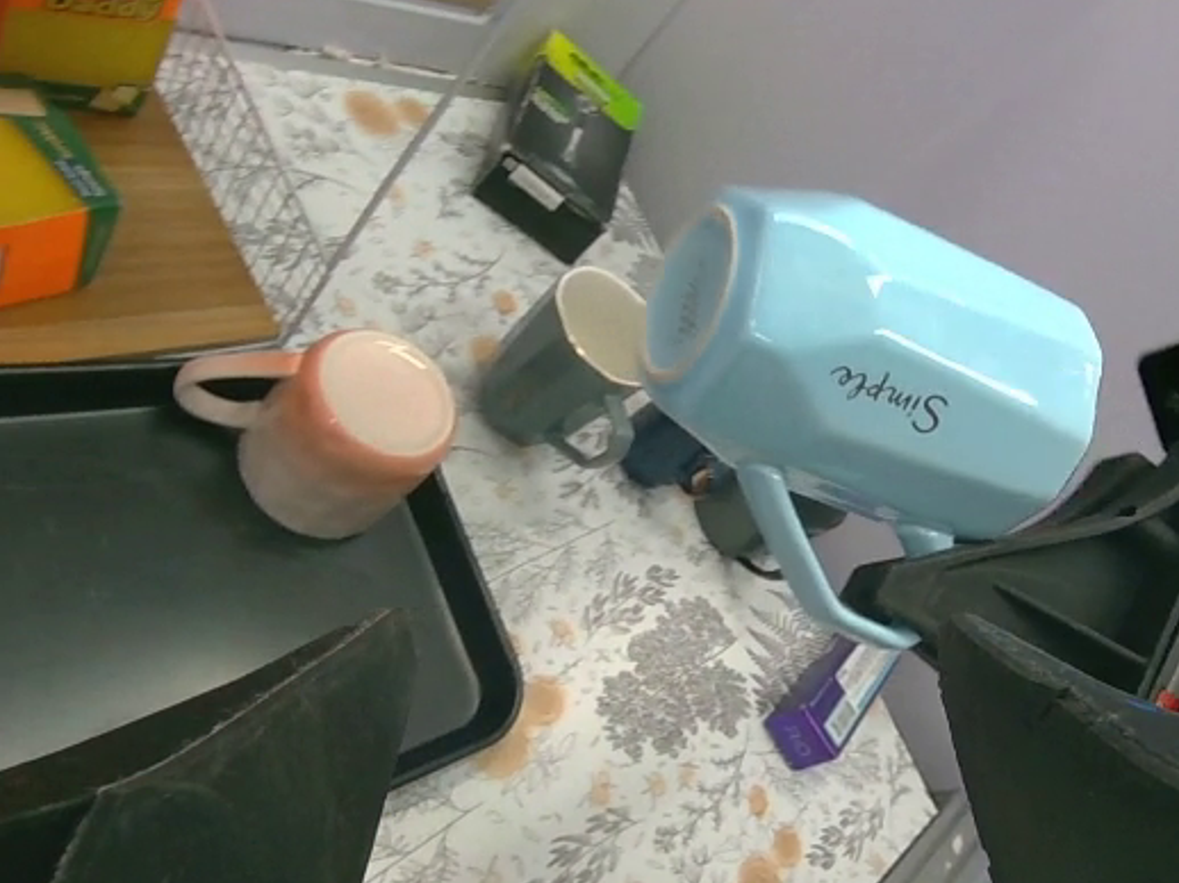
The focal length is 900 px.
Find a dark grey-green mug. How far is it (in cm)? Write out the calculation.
Pixel: (561, 374)
Opposite edges: (545, 441), (604, 271)
Span in the image = sqrt((604 - 545)^2 + (441 - 271)^2) = 180 px
Real span: about 11.5 cm
Distance from the camera = focal length * real span / span in the image = 900 * 11.5 / 180 = 57.5 cm
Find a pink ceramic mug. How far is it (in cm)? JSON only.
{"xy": [353, 426], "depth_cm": 42.2}
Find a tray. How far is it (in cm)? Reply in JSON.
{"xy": [137, 586], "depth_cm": 41.5}
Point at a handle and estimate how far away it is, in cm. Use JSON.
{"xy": [269, 362], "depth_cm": 42.7}
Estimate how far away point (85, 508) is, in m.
0.41
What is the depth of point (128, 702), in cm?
39.4
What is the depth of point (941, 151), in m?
0.69
